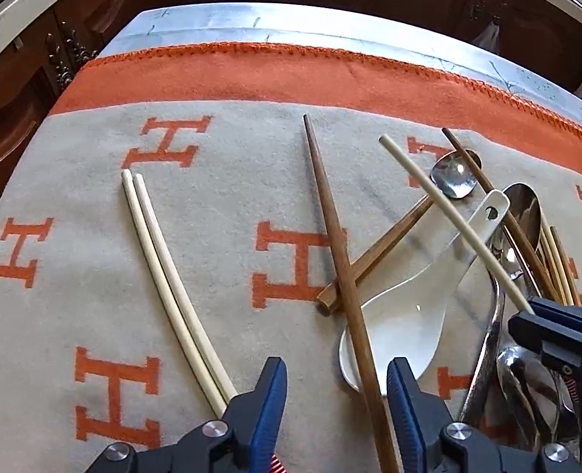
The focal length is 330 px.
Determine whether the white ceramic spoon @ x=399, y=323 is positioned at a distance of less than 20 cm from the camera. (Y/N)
Y
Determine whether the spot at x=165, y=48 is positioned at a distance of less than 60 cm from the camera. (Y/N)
Y
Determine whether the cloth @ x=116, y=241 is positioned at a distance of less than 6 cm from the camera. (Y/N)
N
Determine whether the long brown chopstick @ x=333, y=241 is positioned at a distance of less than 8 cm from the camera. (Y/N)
N
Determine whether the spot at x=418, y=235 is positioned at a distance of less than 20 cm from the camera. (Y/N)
Y
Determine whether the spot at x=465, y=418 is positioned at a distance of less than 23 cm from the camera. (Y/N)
Y
